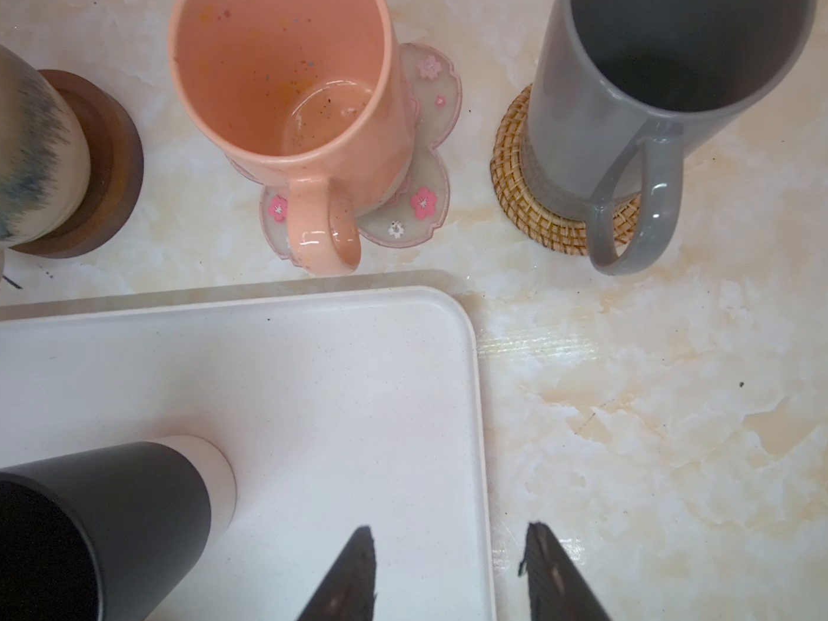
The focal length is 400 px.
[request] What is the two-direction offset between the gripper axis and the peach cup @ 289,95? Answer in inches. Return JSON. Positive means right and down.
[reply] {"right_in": -3.5, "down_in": -3.7}
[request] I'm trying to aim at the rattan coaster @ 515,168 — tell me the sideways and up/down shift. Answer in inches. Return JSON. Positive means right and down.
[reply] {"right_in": 1.7, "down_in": -2.3}
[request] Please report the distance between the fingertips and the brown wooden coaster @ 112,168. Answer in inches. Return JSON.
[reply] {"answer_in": 11.3}
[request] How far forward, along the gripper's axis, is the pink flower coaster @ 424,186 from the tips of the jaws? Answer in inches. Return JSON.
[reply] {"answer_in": 7.7}
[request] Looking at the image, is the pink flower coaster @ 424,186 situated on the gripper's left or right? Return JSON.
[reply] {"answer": "left"}
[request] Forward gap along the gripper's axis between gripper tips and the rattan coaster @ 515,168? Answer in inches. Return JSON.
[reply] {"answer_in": 7.6}
